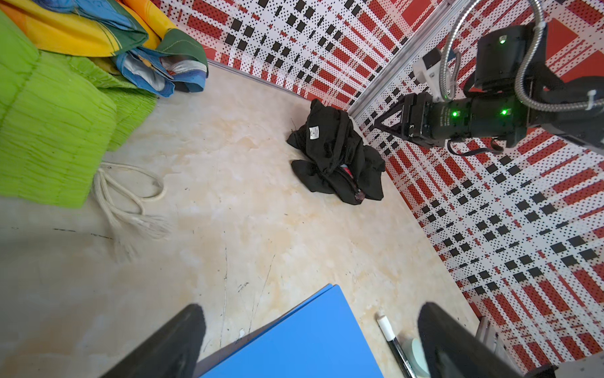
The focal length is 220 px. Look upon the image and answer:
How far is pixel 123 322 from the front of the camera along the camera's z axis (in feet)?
0.64

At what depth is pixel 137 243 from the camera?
0.757 feet

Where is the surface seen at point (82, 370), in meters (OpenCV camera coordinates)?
(-0.158, 0.122, 0.170)

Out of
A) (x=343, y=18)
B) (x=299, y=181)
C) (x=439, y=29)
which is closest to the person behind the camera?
(x=299, y=181)

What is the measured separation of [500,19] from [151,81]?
2.678 ft

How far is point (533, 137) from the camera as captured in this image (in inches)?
21.03

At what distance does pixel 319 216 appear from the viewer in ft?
1.37

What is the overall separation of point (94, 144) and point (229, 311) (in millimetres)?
185

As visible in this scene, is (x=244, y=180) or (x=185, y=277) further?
(x=244, y=180)

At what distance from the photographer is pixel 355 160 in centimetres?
49.1

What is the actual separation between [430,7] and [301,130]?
1.765ft

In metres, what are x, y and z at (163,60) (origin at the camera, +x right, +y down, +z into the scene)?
(-0.172, -0.149, 0.288)

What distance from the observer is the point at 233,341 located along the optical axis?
232 millimetres

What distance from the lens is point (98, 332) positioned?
184 millimetres

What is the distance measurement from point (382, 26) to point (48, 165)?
743 millimetres

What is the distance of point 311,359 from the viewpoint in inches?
10.45

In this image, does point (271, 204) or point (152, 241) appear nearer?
point (152, 241)

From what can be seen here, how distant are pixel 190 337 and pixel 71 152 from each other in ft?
0.51

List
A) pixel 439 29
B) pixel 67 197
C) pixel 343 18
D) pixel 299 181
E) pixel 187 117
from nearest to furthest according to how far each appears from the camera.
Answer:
1. pixel 67 197
2. pixel 187 117
3. pixel 299 181
4. pixel 343 18
5. pixel 439 29

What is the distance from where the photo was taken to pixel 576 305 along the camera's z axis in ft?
1.61

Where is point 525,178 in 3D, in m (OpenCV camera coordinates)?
(0.564, -0.026, 0.545)

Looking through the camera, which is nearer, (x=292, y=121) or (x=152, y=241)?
(x=152, y=241)

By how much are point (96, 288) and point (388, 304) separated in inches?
15.88
